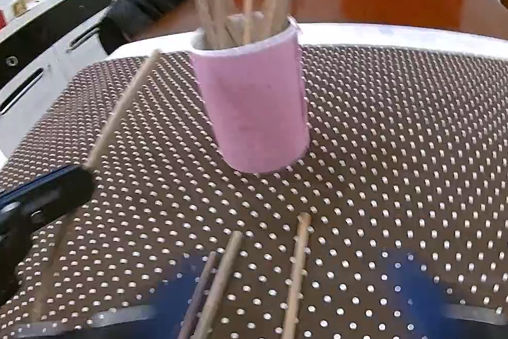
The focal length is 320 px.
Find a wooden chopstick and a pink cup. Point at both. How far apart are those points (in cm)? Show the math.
Wooden chopstick: at (289, 332), depth ≈ 16.8 cm
Pink cup: at (252, 86), depth ≈ 20.2 cm
Difference across the image ≈ 15.2 cm
Depth difference = 20.2 - 16.8 = 3.4 cm
Distance = sqrt(difference across the image^2 + depth difference^2) = sqrt(15.2^2 + 3.4^2) = 15.6 cm
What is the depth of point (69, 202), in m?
0.116
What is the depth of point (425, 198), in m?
0.223
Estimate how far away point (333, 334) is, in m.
0.165
